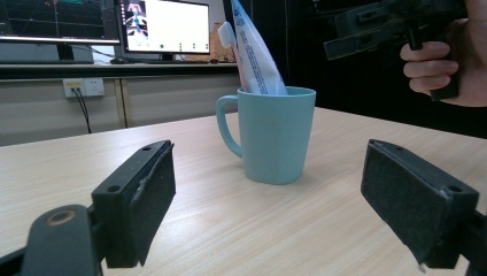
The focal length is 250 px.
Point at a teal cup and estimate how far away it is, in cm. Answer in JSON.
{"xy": [275, 116], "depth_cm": 25.1}
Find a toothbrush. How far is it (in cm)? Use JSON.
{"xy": [225, 31], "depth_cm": 27.5}
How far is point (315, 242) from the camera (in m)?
0.193
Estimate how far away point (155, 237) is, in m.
0.197
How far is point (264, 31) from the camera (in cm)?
146.4
